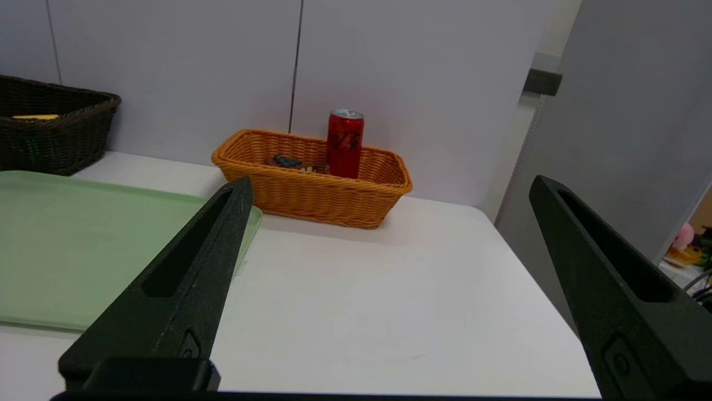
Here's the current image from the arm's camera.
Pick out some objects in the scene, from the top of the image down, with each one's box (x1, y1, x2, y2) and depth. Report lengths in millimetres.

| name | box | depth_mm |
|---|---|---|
| dark brown wicker basket | [0, 75, 121, 175] | 525 |
| red soda can | [326, 109, 364, 179] | 565 |
| orange wicker basket | [212, 129, 413, 228] | 530 |
| green tray | [0, 171, 262, 330] | 397 |

